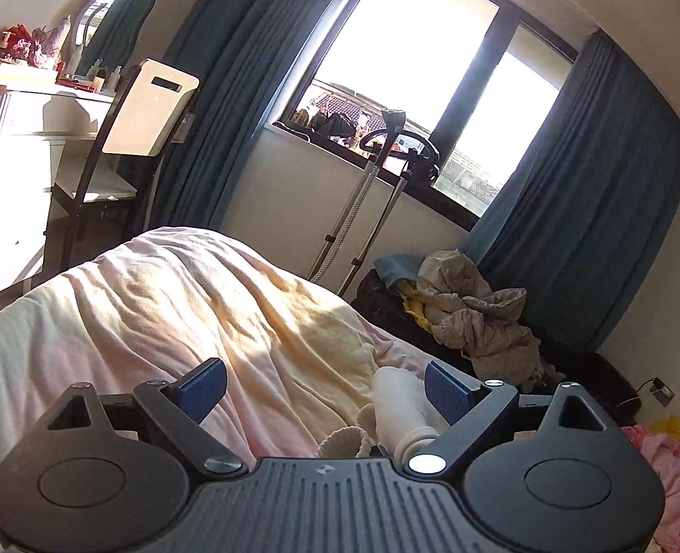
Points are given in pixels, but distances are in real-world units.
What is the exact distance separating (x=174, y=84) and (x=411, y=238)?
130.8 centimetres

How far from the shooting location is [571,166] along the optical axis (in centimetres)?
148.5

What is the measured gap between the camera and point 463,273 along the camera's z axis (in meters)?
1.478

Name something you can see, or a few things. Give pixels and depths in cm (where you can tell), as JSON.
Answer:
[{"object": "garment steamer stand", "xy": [356, 202], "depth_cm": 135.1}, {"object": "dark sofa", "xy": [598, 379], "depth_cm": 155.1}, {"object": "dresser", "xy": [9, 124]}, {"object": "bed", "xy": [167, 305], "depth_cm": 34.8}, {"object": "cream garment", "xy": [398, 411]}, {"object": "window", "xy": [422, 77]}]

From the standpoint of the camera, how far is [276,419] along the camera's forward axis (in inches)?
13.08

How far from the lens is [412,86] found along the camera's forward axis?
5.553 ft

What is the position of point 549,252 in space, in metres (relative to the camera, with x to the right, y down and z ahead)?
(1.145, -0.135, 1.646)

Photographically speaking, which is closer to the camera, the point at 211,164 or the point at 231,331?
the point at 231,331

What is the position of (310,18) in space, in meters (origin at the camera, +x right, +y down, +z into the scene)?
(-0.131, -1.273, 1.363)

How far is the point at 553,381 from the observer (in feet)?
5.049

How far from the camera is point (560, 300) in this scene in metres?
1.721

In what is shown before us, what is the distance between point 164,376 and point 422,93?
1.907 meters

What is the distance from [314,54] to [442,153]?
2.914 feet

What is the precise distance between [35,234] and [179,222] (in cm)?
91.5

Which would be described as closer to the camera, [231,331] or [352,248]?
[231,331]

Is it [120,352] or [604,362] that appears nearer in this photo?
[120,352]

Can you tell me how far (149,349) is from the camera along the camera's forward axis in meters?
0.281

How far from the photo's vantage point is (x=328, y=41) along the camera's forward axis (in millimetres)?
1598
